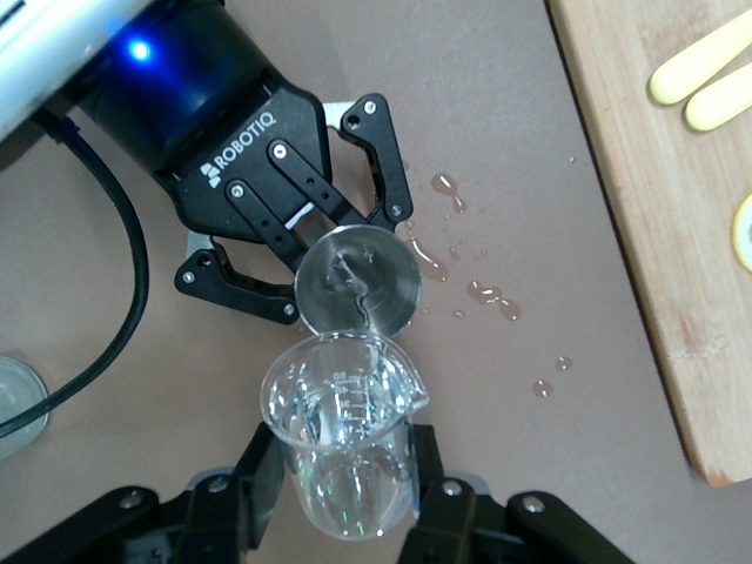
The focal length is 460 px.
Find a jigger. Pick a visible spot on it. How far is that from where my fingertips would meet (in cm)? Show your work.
Where the fingertips would meet: at (349, 449), depth ≈ 16.4 cm
Jigger: at (355, 280), depth ≈ 16.4 cm
Ahead = object depth - fingertip depth = 16.4 - 16.4 = 0.0 cm
Right of the fingertips ≈ 0.2 cm
Down from the fingertips ≈ -6.1 cm
Total distance = √(ahead² + right² + down²) = √(0.0² + 0.2² + (-6.1)²) = 6.1 cm
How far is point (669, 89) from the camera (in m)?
0.25
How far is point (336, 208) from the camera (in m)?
0.17
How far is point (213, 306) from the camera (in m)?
0.31
